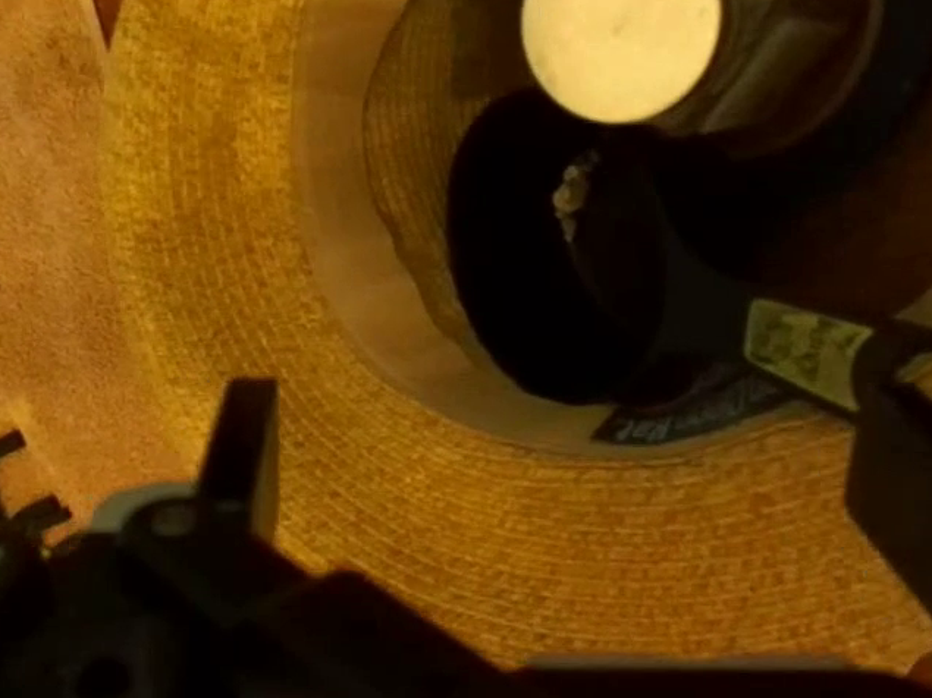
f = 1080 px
The maximum extent of the yellow-green label at (805, 352) is roughly 2.3 cm.
Relative to the camera, the white lid at (621, 19) sits at a depth of 22.0 cm.
The black round cup-like utensil at (533, 270) lies at roughly 32.0 cm from the camera.
The yellow-green label at (805, 352) measures 1.5 cm across.
Along the camera's viewing axis, the yellow-green label at (805, 352) is 20.9 cm out.
